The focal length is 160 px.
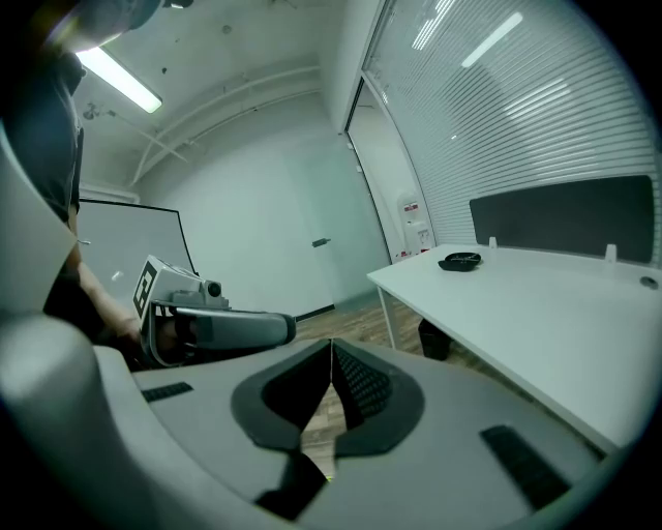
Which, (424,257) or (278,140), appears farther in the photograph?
(278,140)

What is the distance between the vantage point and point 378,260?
1804 millimetres

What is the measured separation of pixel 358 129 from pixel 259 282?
242.7 centimetres

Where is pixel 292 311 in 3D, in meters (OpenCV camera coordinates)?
(-0.491, 0.581, 1.838)

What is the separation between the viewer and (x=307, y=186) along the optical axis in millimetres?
1691

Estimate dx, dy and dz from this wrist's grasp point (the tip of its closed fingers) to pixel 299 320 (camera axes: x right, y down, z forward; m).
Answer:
(-0.413, 0.673, 1.804)

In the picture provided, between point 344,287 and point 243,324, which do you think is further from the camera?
point 344,287

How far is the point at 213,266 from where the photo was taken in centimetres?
172.7

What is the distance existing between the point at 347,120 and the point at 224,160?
1.617 metres

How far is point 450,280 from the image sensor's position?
481 mm

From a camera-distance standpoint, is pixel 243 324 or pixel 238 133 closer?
pixel 243 324

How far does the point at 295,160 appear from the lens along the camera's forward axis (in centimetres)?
165.2

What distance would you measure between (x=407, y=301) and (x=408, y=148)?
3.392 ft

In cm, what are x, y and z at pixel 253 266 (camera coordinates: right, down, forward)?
(-93.8, 3.3, 175.5)

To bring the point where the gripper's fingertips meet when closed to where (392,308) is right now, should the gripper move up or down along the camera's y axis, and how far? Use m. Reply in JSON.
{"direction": "down", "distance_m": 0.207}

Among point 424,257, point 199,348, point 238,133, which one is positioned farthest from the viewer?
point 238,133

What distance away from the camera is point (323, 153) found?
166.0 cm

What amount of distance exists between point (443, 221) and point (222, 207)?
2264mm

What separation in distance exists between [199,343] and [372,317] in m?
1.772

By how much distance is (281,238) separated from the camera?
5.700 ft

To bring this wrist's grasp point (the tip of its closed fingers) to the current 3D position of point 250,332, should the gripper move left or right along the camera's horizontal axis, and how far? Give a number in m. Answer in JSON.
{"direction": "left", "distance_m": 0.054}

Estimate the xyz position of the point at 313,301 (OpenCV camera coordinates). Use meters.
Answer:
(-0.219, 0.455, 1.830)

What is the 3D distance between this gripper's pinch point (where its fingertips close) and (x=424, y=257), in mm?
879

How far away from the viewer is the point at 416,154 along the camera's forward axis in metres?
0.832

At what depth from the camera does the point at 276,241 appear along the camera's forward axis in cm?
173.9

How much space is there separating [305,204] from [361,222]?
0.675 metres

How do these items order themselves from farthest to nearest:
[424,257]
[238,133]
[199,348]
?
[238,133]
[424,257]
[199,348]
